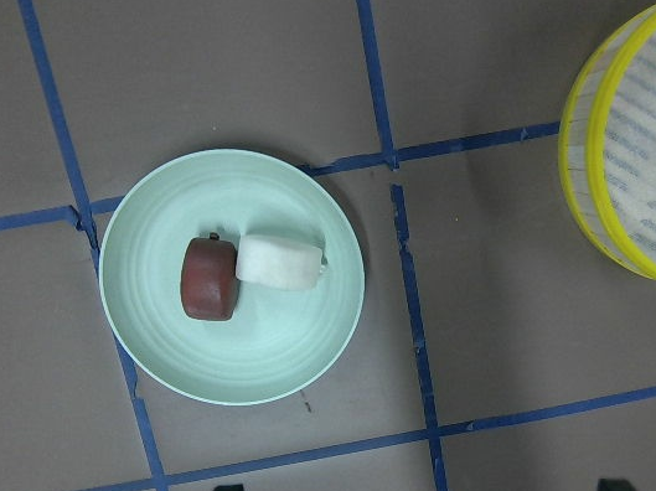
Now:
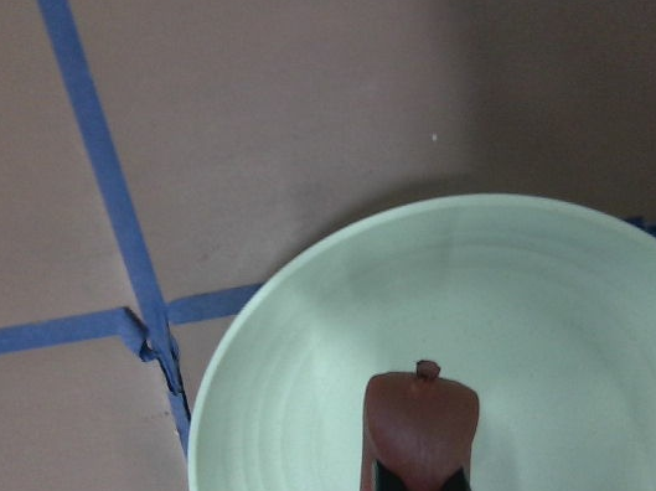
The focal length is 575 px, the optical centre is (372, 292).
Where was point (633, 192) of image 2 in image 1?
[303, 153]
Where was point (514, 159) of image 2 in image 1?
[250, 137]
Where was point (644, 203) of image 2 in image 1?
[308, 159]
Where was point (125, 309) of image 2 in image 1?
[70, 206]
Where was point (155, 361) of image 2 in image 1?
[84, 232]
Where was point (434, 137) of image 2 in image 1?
[214, 127]
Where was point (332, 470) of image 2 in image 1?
[173, 286]
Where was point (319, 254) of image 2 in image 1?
[158, 173]
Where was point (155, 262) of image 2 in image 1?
[85, 182]
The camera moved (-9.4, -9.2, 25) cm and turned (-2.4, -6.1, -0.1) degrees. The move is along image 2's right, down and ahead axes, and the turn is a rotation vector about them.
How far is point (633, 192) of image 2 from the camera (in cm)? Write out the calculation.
Same point in image 1: (303, 153)
Lens distortion: small
Without the rotation = (303, 153) rotated by (2.4, 6.1, 0.1) degrees = (364, 128)
Shift in x = 364 − 633 = -269 px
Pixels from centre = 364 − 372 = -8 px
Depth = (focal length × move right − pixels from centre × move ahead) / shift = (575 × (-9.4) − (-8) × 25) / (-269) = (-5405 − (-200)) / (-269) = -5205 / (-269) = 19.3 cm
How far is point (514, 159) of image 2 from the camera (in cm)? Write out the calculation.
Same point in image 1: (250, 137)
Lens distortion: small
Without the rotation = (250, 137) rotated by (2.4, 6.1, 0.1) degrees = (312, 114)
Shift in x = 312 − 514 = -202 px
Pixels from centre = 312 − 372 = -60 px
Depth = (focal length × move right − pixels from centre × move ahead) / shift = (575 × (-9.4) − (-60) × 25) / (-202) = (-5405 − (-1500)) / (-202) = -3905 / (-202) = 19.3 cm
